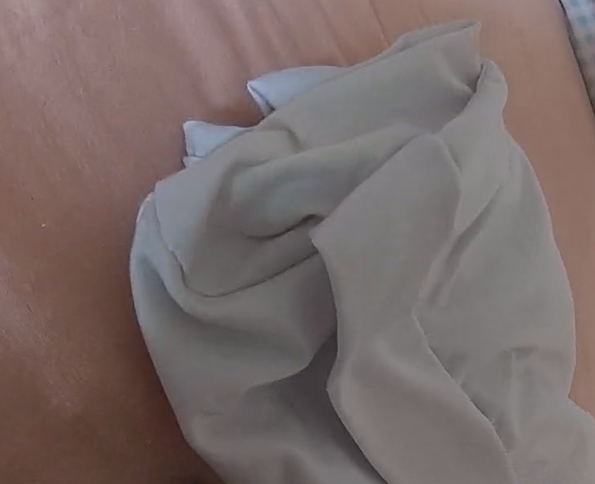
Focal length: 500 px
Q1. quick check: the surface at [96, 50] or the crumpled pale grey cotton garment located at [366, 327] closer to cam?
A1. crumpled pale grey cotton garment located at [366, 327]

